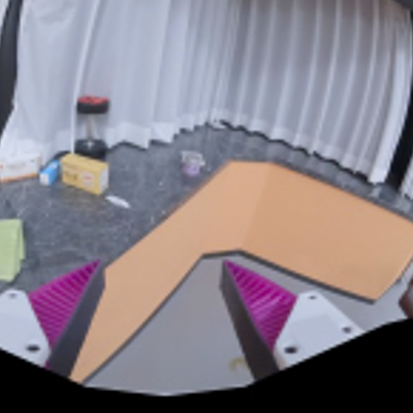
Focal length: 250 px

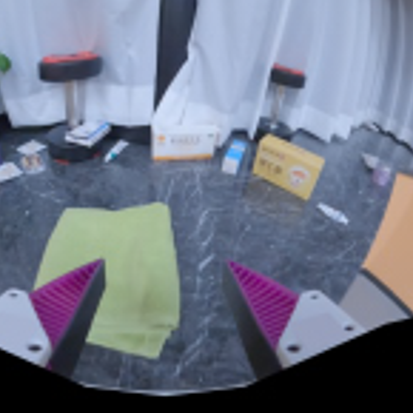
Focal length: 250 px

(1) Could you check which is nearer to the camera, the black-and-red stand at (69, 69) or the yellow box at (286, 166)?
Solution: The black-and-red stand.
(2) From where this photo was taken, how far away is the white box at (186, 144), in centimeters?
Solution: 64 cm.
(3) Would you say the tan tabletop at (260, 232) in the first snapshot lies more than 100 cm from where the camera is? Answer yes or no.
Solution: Yes.
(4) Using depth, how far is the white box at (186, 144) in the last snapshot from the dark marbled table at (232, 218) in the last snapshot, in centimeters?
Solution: 25 cm.
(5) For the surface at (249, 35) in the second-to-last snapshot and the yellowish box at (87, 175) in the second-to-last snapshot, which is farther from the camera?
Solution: The surface at (249, 35) in the second-to-last snapshot.
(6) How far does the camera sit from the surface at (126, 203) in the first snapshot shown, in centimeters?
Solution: 81 cm.
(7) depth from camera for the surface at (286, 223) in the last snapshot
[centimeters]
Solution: 53 cm.
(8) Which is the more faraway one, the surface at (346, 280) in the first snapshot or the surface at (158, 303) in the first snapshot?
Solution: The surface at (346, 280) in the first snapshot.
